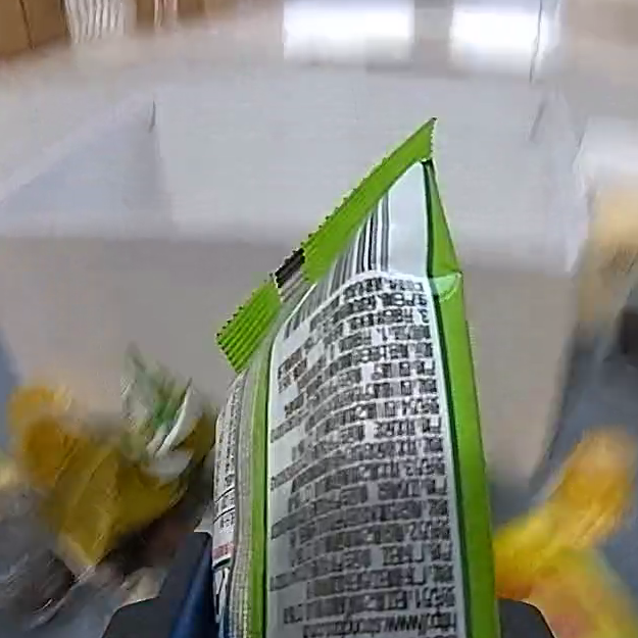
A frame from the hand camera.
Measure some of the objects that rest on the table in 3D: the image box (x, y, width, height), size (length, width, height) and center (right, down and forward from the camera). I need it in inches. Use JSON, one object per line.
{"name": "yellow snack bag", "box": [8, 386, 205, 187], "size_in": [4.5, 3.3, 1.6], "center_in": [-4.4, 2.8, 10.5]}

